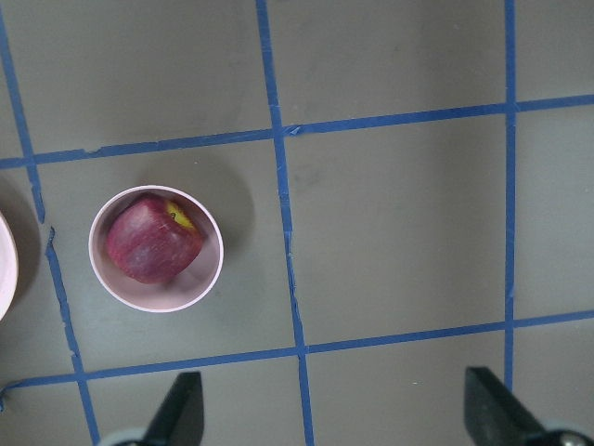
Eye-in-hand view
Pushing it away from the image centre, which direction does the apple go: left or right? left
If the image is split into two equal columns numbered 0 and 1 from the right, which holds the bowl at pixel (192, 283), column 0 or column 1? column 1
